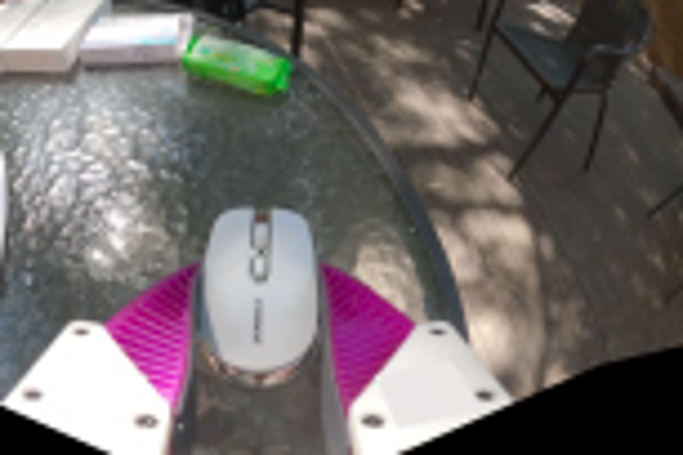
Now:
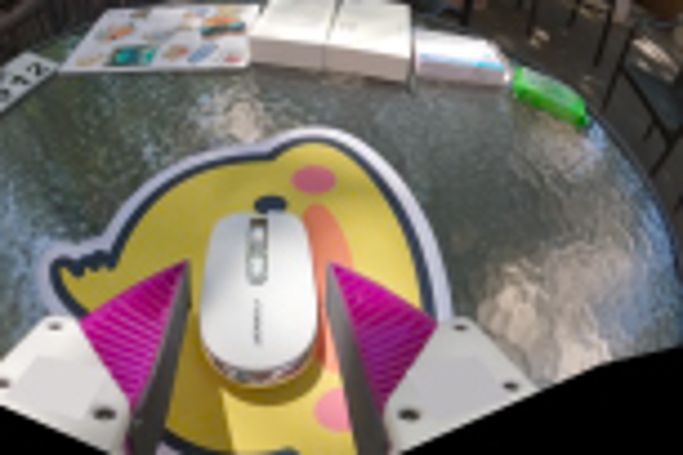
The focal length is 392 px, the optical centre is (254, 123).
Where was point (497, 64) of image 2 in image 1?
[171, 37]
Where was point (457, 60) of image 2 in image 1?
[121, 42]
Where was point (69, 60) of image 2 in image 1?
out of view
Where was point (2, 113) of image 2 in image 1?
out of view
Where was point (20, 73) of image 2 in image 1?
out of view
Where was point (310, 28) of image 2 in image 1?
out of view
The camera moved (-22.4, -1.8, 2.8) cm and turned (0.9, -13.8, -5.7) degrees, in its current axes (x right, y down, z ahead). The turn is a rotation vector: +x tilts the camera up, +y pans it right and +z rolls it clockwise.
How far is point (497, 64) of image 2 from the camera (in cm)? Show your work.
In image 1: (171, 37)
Lens distortion: too large to triangulate
Depth by eye ≈ 32.8 cm
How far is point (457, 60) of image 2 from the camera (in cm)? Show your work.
In image 1: (121, 42)
Lens distortion: too large to triangulate
Depth by eye ≈ 33.4 cm
